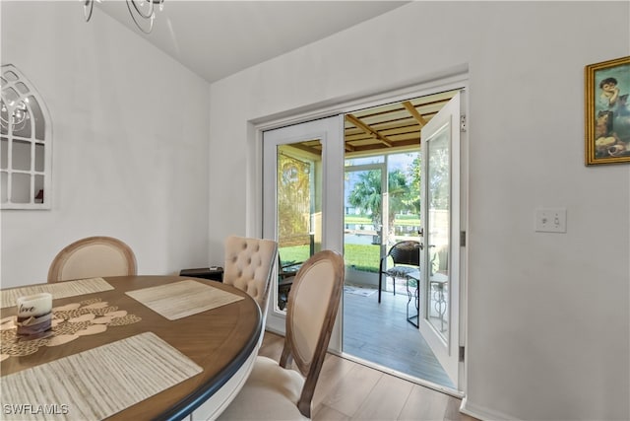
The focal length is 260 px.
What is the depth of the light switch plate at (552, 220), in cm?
138.0
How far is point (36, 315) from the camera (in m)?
0.798
